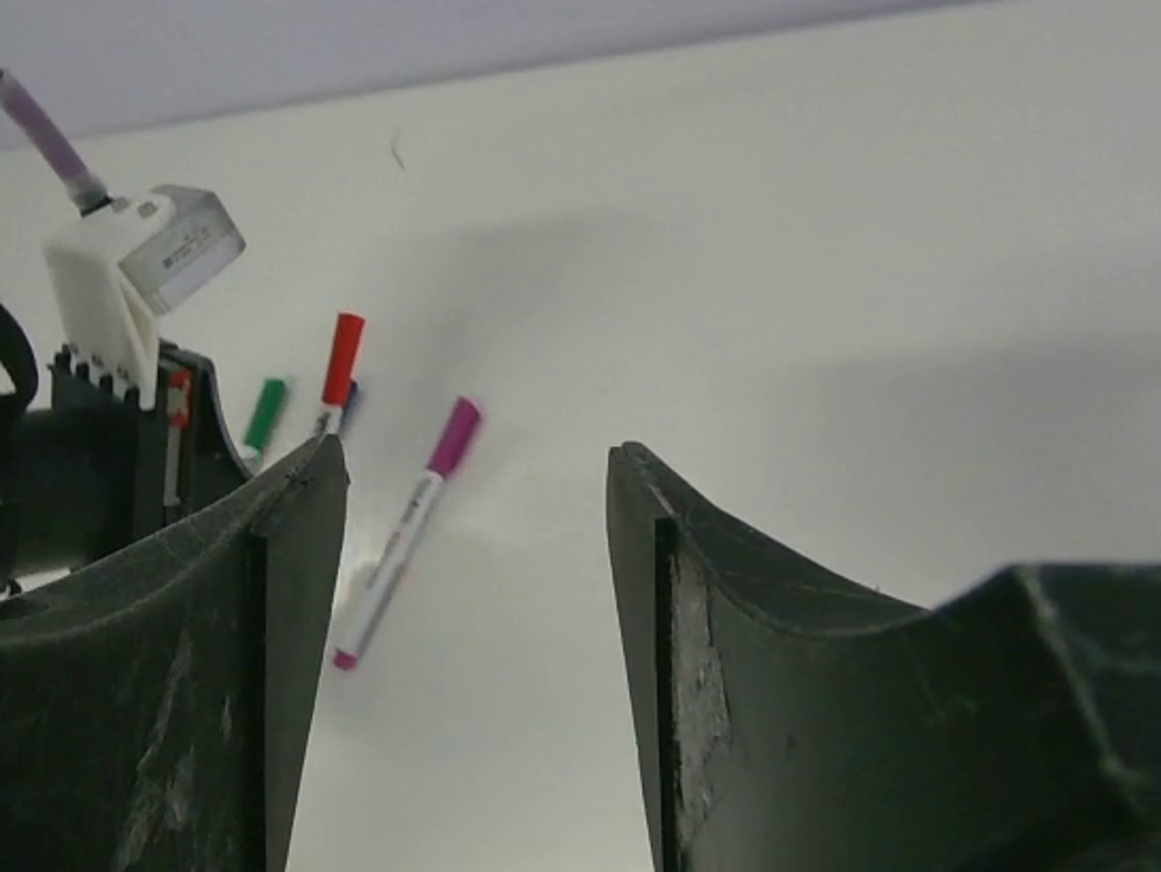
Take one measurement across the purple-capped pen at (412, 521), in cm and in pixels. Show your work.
Physical span: about 13.9 cm
Edges: (340, 666), (473, 402)
Apparent span = sqrt((473 - 340)^2 + (666 - 402)^2) = 296 px
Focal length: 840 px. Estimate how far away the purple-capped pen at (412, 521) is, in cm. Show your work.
Depth = focal length * physical span / apparent span = 840 * 13.9 / 296 = 39.4 cm
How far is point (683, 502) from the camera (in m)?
0.11
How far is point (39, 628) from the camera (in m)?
0.07
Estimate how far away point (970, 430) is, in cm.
35.4
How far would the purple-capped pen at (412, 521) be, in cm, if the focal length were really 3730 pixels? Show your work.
Depth = focal length * physical span / apparent span = 3730 * 13.9 / 296 = 175.2 cm
